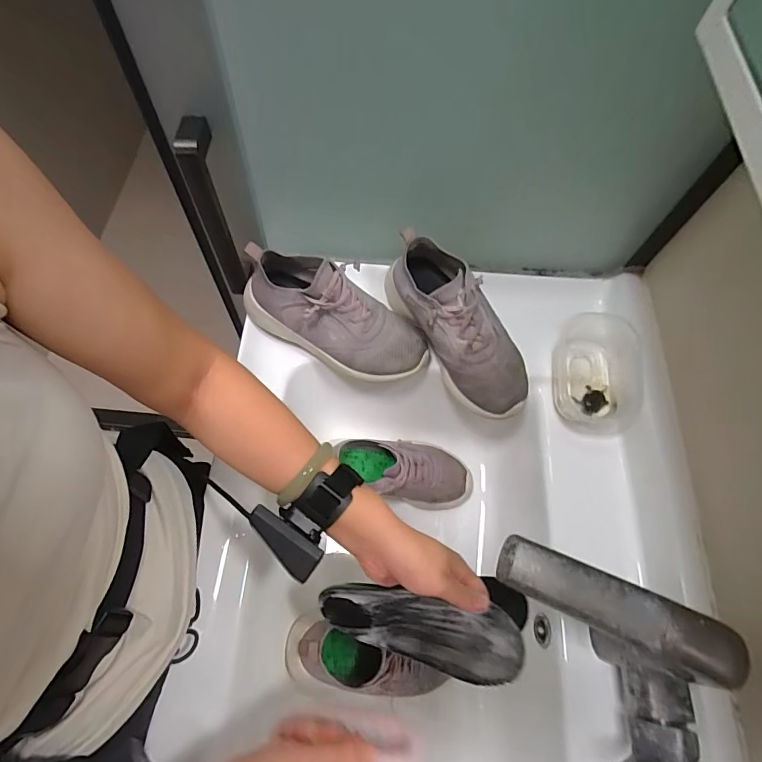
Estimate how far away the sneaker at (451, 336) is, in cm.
50.3
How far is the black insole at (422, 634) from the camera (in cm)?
38.9
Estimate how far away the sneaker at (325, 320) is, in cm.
50.5
